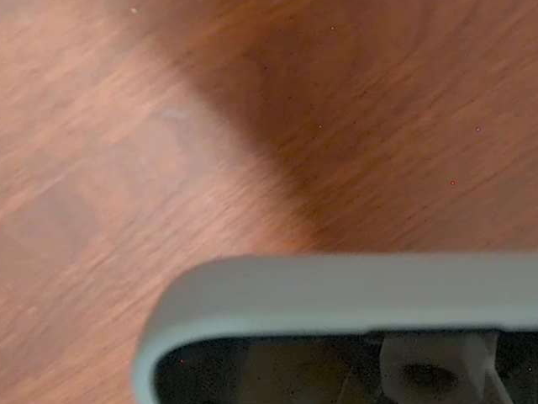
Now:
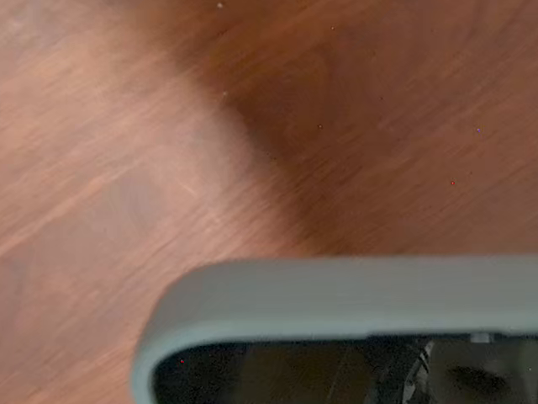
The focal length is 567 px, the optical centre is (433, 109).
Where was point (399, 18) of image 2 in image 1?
[337, 20]
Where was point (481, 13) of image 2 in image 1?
[430, 13]
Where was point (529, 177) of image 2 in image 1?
[499, 187]
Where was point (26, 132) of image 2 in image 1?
out of view
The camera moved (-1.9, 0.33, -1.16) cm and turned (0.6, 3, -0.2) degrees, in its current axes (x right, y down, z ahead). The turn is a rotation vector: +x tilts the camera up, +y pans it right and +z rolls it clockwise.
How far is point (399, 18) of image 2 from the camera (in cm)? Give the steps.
In image 1: (337, 20)
Lens distortion: small
With the camera's turn undone = (337, 20) rotated by (-0.6, -3, 0.2) degrees = (307, 25)
Shift in x = 307 − 399 = -92 px
Pixels from centre = 307 − 433 = -126 px
Depth = (focal length × move right − pixels from centre × move ahead) / shift = (567 × (-1.9) − (-126) × (-1.16)) / (-92) = (-1077.3 − 146.16) / (-92) = -1223.46 / (-92) = 13.3 cm
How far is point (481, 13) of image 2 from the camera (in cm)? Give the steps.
In image 1: (430, 13)
Lens distortion: small, but non-square pixels can throw off triangulation
Depth ≈ 13.9 cm
